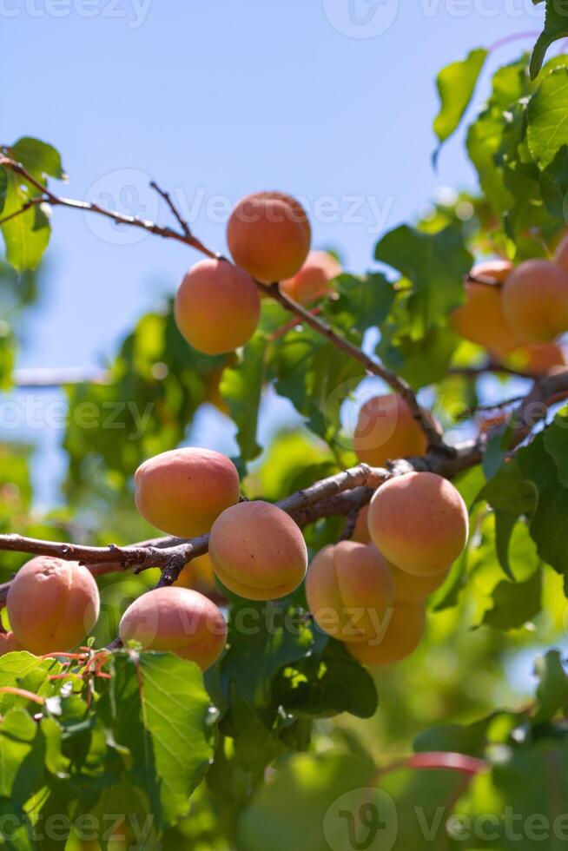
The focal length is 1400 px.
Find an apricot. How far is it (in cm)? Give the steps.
Pixel: (176, 624)
Endpoints: (125, 611), (226, 637)
Span in the image = sqrt((226 - 125)^2 + (637 - 611)^2) = 104 px
Actual span: about 4.5 cm
Distance = focal length * actual span / span in the image = 1400 * 4.5 / 104 = 60.6 cm
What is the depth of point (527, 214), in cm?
80.5
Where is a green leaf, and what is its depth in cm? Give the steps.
Pixel: (161, 728)
Endpoints: (145, 653), (176, 820)
Span in the image = sqrt((176 - 145)^2 + (820 - 653)^2) = 170 px
Actual span: about 7.0 cm
Distance = focal length * actual span / span in the image = 1400 * 7.0 / 170 = 57.6 cm
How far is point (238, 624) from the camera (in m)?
0.730
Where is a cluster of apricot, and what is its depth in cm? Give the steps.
Pixel: (389, 568)
Endpoints: (346, 646), (441, 478)
Span in the image = sqrt((441 - 346)^2 + (646 - 478)^2) = 193 px
Actual span: about 9.7 cm
Distance = focal length * actual span / span in the image = 1400 * 9.7 / 193 = 70.4 cm
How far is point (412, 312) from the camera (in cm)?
86.4
